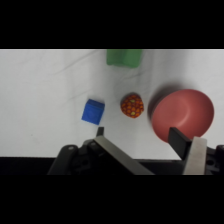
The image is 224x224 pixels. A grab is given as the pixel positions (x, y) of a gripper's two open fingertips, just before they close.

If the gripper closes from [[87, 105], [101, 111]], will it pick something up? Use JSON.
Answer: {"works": false, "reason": "too_narrow"}

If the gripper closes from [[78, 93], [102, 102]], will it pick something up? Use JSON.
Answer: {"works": false, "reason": "slips"}

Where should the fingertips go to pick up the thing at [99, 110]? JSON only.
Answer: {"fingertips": [[82, 107], [105, 114]]}

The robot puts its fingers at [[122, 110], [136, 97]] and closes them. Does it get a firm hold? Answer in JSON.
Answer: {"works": false, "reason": "slips"}

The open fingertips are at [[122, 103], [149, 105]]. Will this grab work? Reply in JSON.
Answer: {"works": false, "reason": "slips"}

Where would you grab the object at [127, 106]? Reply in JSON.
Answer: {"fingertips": [[118, 112], [145, 99]]}

